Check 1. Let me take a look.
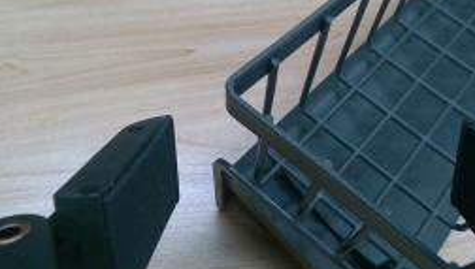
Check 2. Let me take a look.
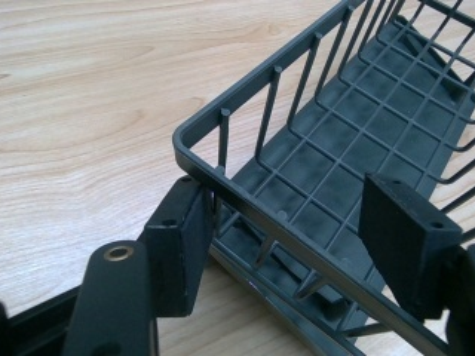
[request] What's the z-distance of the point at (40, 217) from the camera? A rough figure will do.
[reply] 179 mm.
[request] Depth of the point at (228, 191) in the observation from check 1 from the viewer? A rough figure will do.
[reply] 198 mm.
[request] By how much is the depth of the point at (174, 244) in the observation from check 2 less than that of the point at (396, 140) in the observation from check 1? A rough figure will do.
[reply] 154 mm.
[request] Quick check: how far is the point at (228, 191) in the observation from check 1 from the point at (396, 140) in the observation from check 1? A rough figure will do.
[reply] 104 mm.
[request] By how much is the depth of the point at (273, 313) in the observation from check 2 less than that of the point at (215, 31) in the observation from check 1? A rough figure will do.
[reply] 116 mm.
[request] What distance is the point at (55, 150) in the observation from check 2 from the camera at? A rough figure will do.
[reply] 200 mm.
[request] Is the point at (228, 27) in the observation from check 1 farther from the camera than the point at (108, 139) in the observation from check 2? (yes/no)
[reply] Yes.
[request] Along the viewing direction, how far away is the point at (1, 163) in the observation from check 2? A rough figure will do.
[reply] 192 mm.
